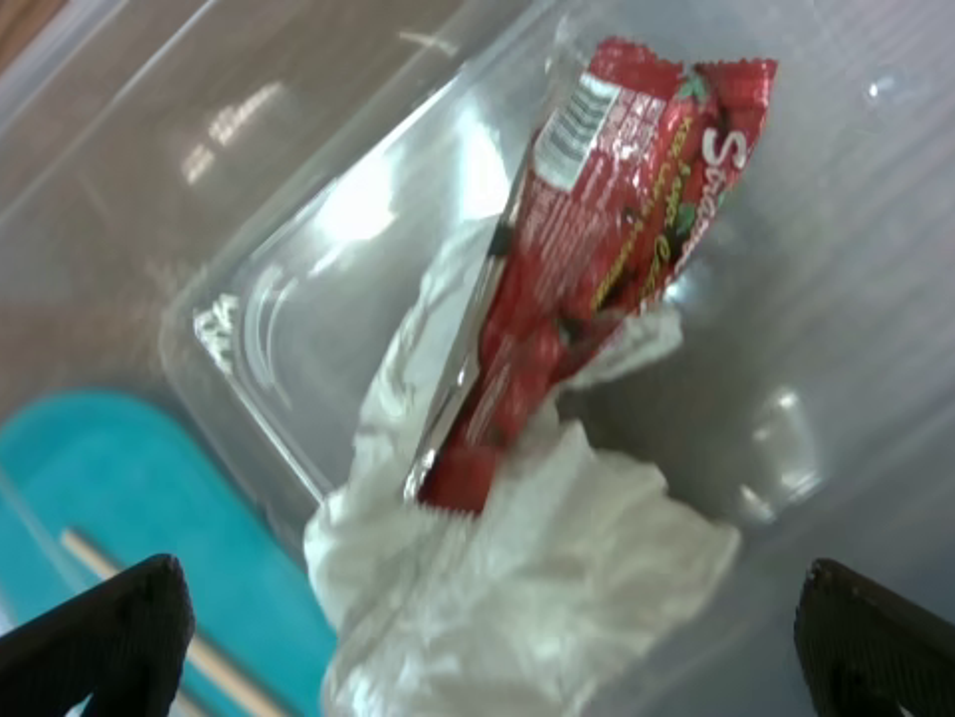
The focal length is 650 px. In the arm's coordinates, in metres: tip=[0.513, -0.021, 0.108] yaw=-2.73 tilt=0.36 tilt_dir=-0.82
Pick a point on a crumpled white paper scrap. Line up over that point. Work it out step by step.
Crumpled white paper scrap: at (516, 548)
Where the gripper would land: (524, 473)
Gap right in the image ≈ -0.002 m
Gap up in the image ≈ -0.019 m
Image right, in the arm's axes = (cos(yaw), sin(yaw)) = (cos(-2.73), sin(-2.73)) = (-0.916, -0.400)
Image up, in the arm's axes = (-sin(yaw), cos(yaw)) = (0.400, -0.916)
Move = gap right × image right + gap up × image up = -0.002 × (-0.916, -0.400) + (-0.019) × (0.400, -0.916) = (-0.006, 0.018) m
Goal = tip + move = (0.513, -0.021) + (-0.006, 0.018) = (0.507, -0.003) m
Length of the move = √((-0.006)² + 0.018²) = 0.019 m
Lined up to begin with (within 0.02 m)? 0.019 < 0.02, so yes
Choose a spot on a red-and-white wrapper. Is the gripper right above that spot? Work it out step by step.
Red-and-white wrapper: at (605, 220)
Where the gripper would land: (524, 473)
Gap right in the image ≈ 0.019 m
Gap up in the image ≈ 0.061 m
Image right, in the arm's axes = (cos(yaw), sin(yaw)) = (cos(-2.73), sin(-2.73)) = (-0.916, -0.400)
Image up, in the arm's axes = (-sin(yaw), cos(yaw)) = (0.400, -0.916)
Move = gap right × image right + gap up × image up = 0.019 × (-0.916, -0.400) + 0.061 × (0.400, -0.916) = (0.007, -0.063) m
Goal = tip + move = (0.513, -0.021) + (0.007, -0.063) = (0.520, -0.084) m
Length of the move = √(0.007² + (-0.063)²) = 0.063 m
Lined up (within 0.02 m)? 0.063 ≥ 0.02, so no
